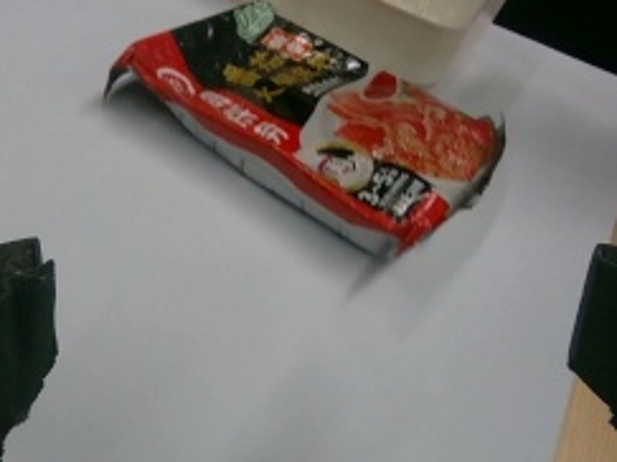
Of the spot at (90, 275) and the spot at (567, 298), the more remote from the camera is the spot at (567, 298).
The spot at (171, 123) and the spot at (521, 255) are 20.5 centimeters apart.
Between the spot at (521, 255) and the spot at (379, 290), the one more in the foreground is the spot at (379, 290).
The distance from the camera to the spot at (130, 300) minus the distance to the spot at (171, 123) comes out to -8.9 centimeters.
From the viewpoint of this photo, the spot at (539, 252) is 31.0 centimeters away.
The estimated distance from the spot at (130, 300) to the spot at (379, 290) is 11.2 centimeters.
